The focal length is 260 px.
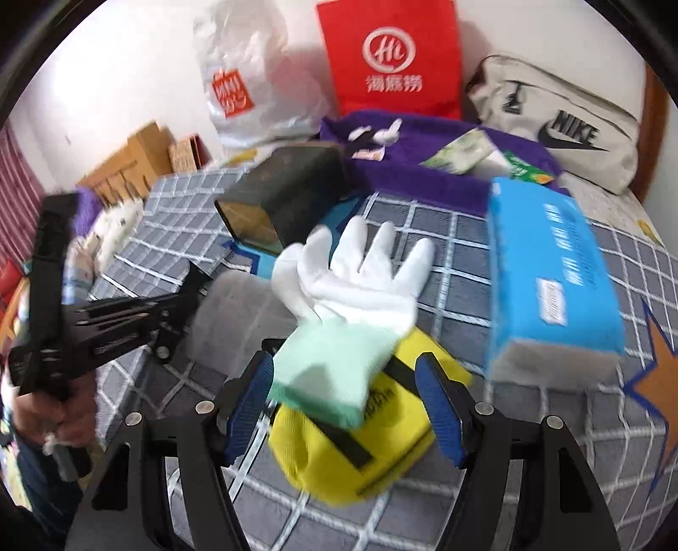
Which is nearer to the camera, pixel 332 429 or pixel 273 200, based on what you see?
pixel 332 429

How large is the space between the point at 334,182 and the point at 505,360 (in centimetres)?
22.1

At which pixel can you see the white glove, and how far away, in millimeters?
(348,296), 164 millimeters

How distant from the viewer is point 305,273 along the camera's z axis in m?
0.183

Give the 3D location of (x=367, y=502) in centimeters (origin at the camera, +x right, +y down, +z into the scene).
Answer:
(1.3, 12.0, 10.9)

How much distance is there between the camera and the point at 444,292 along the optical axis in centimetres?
18.7

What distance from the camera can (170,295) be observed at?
18.7 centimetres

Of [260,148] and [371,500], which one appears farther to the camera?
[260,148]

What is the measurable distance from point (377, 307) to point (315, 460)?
0.305 feet

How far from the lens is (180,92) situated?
52.6 centimetres

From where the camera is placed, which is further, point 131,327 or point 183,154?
point 183,154

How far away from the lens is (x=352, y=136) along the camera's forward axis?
367 millimetres

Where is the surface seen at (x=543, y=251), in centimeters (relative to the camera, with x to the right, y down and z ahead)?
(11.9, -2.2, 12.3)

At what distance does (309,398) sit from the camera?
117 millimetres

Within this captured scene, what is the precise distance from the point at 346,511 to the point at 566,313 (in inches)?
6.29

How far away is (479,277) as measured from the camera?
0.622 feet

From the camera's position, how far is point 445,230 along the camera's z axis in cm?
22.7

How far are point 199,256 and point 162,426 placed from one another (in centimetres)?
23.9

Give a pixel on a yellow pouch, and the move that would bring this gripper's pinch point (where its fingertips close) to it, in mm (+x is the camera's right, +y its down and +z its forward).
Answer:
(351,457), offset (2, 45, -22)
